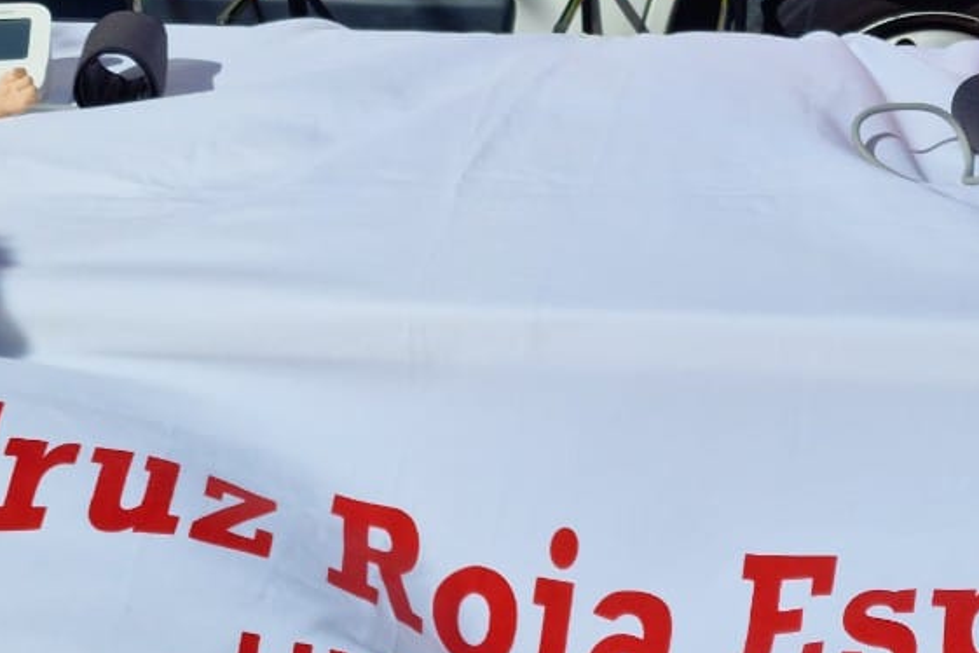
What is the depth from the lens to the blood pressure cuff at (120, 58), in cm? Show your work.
Opposite edges: (121, 9), (121, 104)
Actual span across the line of sight ~ 12.7 cm
Span in the image = 104 - 9 = 95 px
Focal length ~ 2030 px
Depth = focal length * actual span / span in the image = 2030 * 12.7 / 95 = 271.4 cm
